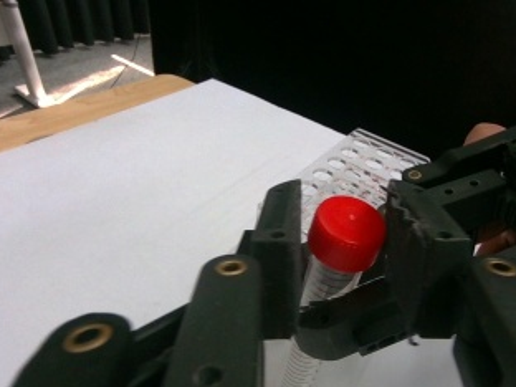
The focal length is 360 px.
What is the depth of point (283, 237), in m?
0.076
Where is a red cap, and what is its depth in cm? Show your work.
Location: (348, 229)
Edges: (314, 218), (378, 250)
Apparent size = sqrt((378 - 314)^2 + (250 - 218)^2) = 72 px
Actual size ≈ 2.1 cm
Depth = focal length * actual size / apparent size = 360 * 2.1 / 72 = 10.5 cm
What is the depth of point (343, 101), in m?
1.119
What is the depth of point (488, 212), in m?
0.147
